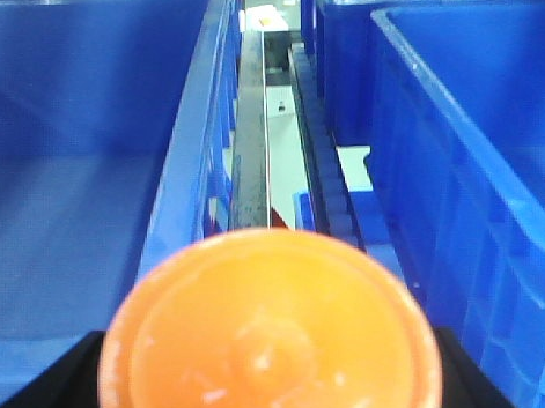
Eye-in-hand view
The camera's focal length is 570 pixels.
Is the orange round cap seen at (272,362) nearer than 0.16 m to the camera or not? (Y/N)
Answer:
Y
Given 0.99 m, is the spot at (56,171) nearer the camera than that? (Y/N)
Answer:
Y
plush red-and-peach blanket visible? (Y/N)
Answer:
N
